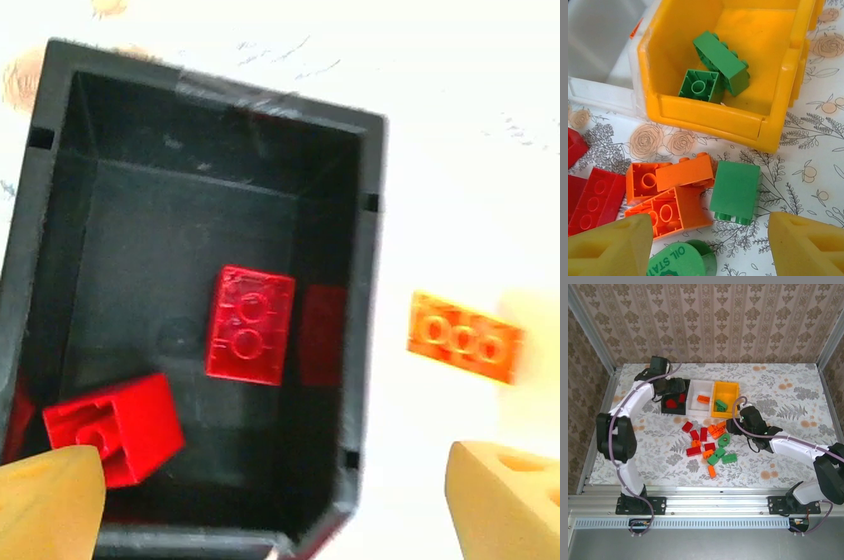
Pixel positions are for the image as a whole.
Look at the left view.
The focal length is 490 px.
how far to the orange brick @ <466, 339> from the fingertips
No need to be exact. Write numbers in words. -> eighteen centimetres
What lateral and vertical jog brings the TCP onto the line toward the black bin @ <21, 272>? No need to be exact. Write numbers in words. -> left seven centimetres, then up one centimetre
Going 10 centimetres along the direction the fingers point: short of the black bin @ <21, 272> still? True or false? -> false
